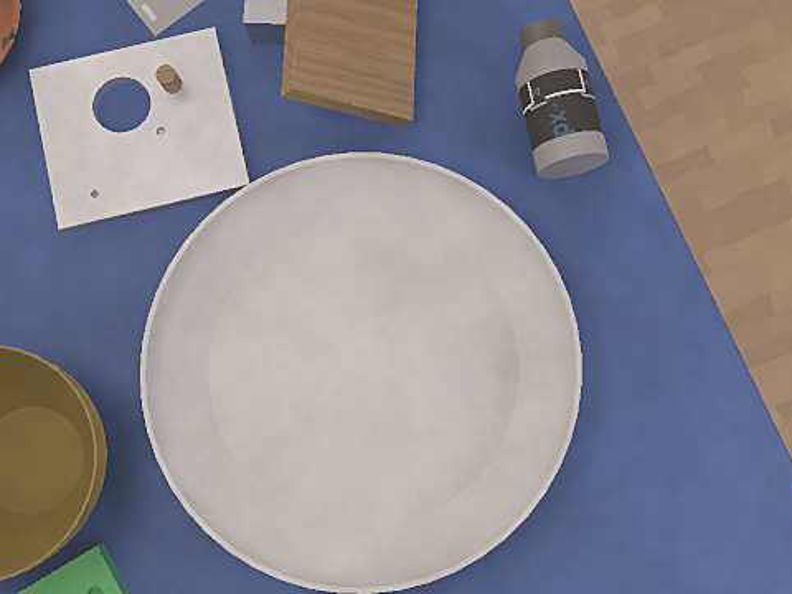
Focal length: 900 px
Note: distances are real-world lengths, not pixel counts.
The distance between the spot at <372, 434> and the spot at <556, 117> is 238 millimetres.
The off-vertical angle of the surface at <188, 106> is 90°.
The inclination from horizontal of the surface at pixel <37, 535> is 53°.
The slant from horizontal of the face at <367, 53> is 33°.
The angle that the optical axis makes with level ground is 81°.
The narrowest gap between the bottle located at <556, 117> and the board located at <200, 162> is 192 millimetres.
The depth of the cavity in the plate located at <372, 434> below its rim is 32 millimetres.
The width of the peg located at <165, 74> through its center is 14 millimetres.
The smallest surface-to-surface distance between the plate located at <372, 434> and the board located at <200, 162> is 20 millimetres.
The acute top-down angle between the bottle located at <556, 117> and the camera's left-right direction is 79°.
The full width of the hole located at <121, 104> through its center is 40 millimetres.
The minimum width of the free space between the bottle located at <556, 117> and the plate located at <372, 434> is 35 millimetres.
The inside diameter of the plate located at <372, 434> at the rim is 270 millimetres.
